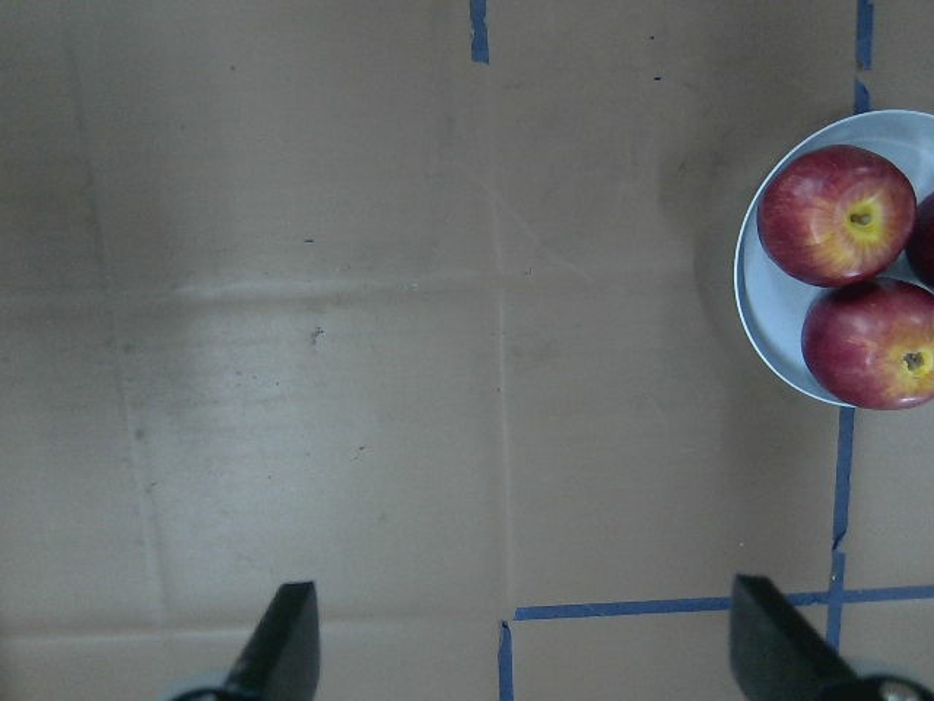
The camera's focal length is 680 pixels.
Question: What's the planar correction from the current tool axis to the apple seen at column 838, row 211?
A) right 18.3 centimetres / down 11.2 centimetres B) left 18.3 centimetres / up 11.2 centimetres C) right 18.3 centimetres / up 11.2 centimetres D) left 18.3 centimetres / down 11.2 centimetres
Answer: C) right 18.3 centimetres / up 11.2 centimetres

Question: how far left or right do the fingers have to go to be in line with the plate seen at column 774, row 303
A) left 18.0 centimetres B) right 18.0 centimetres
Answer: B) right 18.0 centimetres

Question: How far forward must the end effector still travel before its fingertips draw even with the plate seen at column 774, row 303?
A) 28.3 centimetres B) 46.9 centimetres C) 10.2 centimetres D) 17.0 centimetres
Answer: A) 28.3 centimetres

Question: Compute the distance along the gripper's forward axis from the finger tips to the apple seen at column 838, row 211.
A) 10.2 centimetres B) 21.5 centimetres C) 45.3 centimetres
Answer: B) 21.5 centimetres

